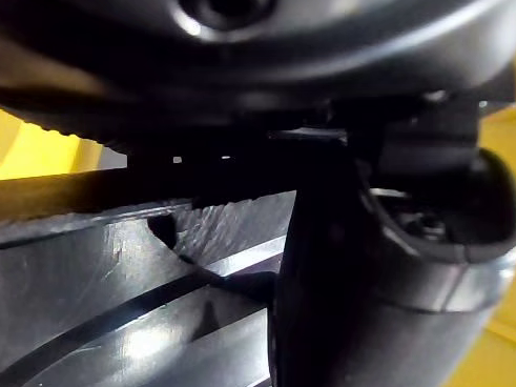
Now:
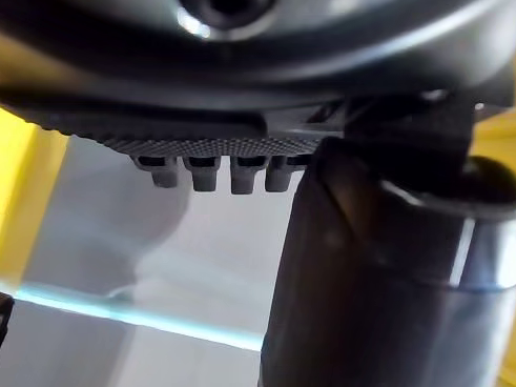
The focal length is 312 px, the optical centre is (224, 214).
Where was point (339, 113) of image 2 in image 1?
on the gripper
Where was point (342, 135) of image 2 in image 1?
on the gripper
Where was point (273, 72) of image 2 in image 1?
on the gripper
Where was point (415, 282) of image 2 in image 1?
on the gripper
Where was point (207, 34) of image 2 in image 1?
moved
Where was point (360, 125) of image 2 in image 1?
on the gripper
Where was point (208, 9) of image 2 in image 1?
on the gripper
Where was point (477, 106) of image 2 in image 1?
on the gripper
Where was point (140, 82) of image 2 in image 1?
on the gripper
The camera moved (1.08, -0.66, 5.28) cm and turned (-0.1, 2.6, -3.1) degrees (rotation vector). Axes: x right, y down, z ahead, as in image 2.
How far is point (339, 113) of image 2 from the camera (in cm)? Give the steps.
Match in image 1: it moves with the camera, so can't triangulate
Estimated depth ≈ 5.5 cm
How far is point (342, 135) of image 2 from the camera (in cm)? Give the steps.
Match in image 1: it moves with the camera, so can't triangulate
Estimated depth ≈ 6.3 cm
